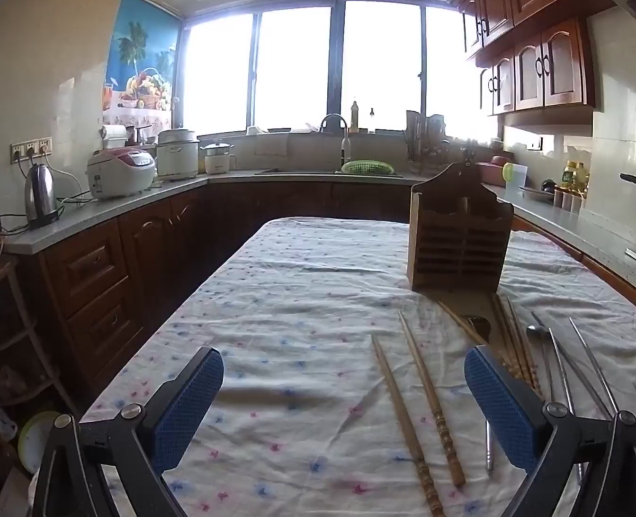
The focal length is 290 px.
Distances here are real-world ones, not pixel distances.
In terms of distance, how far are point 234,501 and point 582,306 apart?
0.513 meters

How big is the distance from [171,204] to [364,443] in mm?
1316

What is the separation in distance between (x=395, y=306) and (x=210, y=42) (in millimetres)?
2608

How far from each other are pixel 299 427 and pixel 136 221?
109.2cm

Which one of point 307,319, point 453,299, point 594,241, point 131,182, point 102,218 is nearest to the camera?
point 307,319

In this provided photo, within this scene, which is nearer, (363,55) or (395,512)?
(395,512)

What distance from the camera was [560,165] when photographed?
3.654 feet

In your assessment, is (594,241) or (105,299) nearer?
(594,241)

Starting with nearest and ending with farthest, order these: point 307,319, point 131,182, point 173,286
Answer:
1. point 307,319
2. point 131,182
3. point 173,286

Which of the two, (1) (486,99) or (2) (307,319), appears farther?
(1) (486,99)

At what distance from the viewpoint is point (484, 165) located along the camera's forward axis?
156.4cm

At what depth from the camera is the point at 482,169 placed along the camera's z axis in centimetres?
158.3

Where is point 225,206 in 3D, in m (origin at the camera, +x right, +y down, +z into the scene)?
(-0.522, -0.290, 1.558)

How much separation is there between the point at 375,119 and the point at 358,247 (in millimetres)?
1700

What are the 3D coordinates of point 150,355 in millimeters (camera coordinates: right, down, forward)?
(-181, 101, 262)

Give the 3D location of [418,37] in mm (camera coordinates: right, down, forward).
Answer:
(711, -1691, 1648)

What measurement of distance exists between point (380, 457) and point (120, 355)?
3.573ft

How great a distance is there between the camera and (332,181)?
1.433m

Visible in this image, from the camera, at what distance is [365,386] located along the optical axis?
0.231m

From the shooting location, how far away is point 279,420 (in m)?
0.200

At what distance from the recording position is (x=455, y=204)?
397 mm

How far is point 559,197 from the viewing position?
93.5 cm

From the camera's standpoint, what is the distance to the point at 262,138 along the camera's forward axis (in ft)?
6.277
